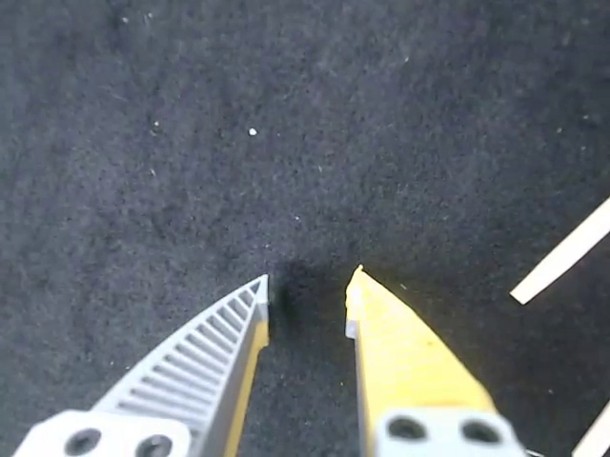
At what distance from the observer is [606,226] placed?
0.115 metres

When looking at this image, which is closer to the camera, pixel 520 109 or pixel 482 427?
pixel 482 427

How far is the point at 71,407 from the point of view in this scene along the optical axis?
0.144 metres

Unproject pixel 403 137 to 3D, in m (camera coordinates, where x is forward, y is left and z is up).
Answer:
(0.120, -0.030, 0.024)

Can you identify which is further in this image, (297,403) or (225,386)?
(297,403)

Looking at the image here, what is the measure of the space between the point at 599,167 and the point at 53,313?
0.546 feet

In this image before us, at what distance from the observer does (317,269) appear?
127mm

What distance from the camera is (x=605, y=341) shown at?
11.9 cm

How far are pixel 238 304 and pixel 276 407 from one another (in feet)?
0.140

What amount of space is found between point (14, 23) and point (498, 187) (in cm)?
15.0

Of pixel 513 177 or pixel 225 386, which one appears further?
pixel 513 177

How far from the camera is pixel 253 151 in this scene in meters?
0.125

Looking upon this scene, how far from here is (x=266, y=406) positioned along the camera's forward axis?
0.134 meters

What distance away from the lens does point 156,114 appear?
0.128m

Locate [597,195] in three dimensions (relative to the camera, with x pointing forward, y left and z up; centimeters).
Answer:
(11.5, -8.1, 0.7)

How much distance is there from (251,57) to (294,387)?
0.322 ft

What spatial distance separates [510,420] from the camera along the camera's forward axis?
0.124 meters

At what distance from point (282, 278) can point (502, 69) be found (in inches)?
3.26

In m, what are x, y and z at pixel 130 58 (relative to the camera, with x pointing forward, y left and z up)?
(0.127, 0.048, 0.048)

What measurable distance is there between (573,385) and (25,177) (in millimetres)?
174

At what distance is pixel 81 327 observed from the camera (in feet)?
0.458
